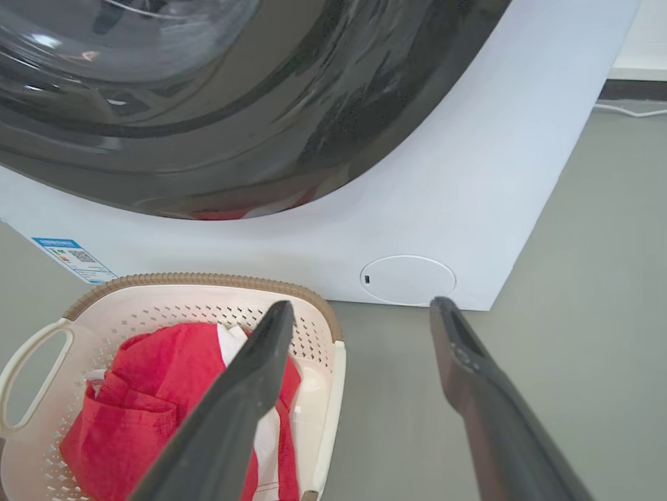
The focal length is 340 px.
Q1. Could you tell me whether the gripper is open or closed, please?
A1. It is open.

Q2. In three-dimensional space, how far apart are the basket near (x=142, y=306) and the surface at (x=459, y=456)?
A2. about 15.1 inches

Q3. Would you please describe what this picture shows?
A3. A gripper is held above a grey floor in front of a white front-loading laundry machine, beside a pale basket holding red and white fabric.

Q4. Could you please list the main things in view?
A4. Washing machine, laundry basket, red and white fabric, gripper fingers

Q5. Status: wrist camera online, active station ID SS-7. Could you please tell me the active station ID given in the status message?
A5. The active station ID is SS-7.

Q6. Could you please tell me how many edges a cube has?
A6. Twelve edges

